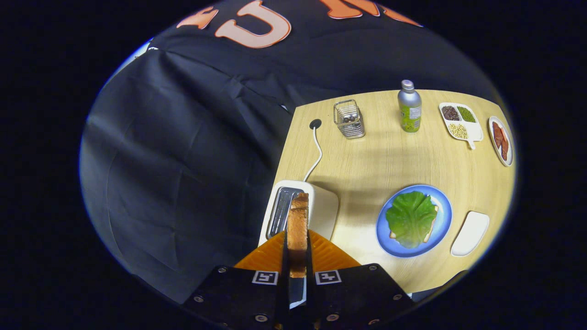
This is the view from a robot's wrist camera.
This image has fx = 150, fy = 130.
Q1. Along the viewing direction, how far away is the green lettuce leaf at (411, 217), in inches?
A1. About 10.4 inches.

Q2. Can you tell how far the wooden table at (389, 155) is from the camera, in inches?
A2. It's roughly 15.0 inches from the lens.

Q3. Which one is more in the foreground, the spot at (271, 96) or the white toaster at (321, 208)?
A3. It looks like the white toaster at (321, 208) is nearer.

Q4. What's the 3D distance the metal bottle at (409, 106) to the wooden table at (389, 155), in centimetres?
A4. About 18.1 centimetres, straight-line.

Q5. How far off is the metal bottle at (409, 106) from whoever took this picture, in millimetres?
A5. Maybe 249 millimetres.

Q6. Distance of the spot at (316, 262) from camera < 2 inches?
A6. no

